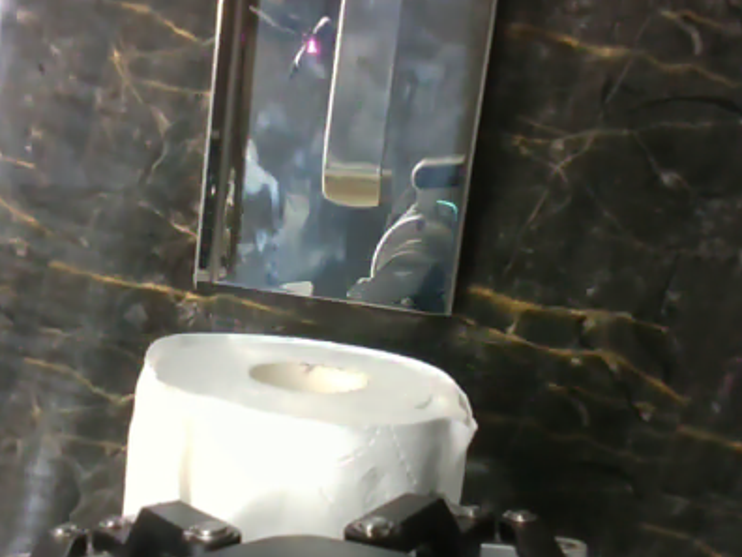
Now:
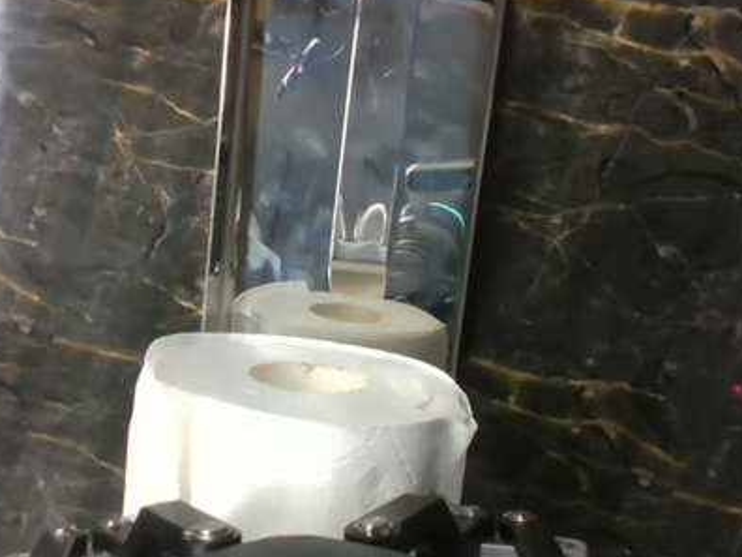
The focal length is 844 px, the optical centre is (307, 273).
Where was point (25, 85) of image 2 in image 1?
[24, 4]
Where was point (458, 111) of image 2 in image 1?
[459, 30]
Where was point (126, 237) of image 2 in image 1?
[123, 160]
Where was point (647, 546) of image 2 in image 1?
[647, 481]
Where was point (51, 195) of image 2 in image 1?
[48, 117]
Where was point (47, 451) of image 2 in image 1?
[43, 377]
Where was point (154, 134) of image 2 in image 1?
[152, 54]
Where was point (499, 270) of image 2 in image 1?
[500, 197]
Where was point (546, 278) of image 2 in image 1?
[547, 205]
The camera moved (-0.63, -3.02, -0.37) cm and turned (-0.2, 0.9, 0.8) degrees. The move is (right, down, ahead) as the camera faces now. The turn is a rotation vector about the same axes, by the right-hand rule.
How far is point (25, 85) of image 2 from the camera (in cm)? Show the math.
Match in image 1: (24, 4)
Lens distortion: small
Corrected for the turn = (24, 4) rotated by (0.2, -0.9, -0.8) degrees = (5, 3)
Parallax in y = 3 - 85 = -82 px
Pixels from centre = 3 - 273 = -270 px
Depth = (focal length * move down - pixels from centre * move ahead) / parallax = (844 * (-3.02) - (-270) * (-0.37)) / (-82) = (-2548.88 - 99.9) / (-82) = -2648.78 / (-82) = 32.3 cm
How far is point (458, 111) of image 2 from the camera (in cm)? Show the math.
Match in image 1: (459, 30)
Lens distortion: small
Corrected for the turn = (459, 30) rotated by (0.2, -0.9, -0.8) degrees = (442, 25)
Parallax in y = 25 - 111 = -86 px
Pixels from centre = 25 - 273 = -248 px
Depth = (focal length * move down - pixels from centre * move ahead) / parallax = (844 * (-3.02) - (-248) * (-0.37)) / (-86) = (-2548.88 - 91.76) / (-86) = -2640.64 / (-86) = 30.7 cm
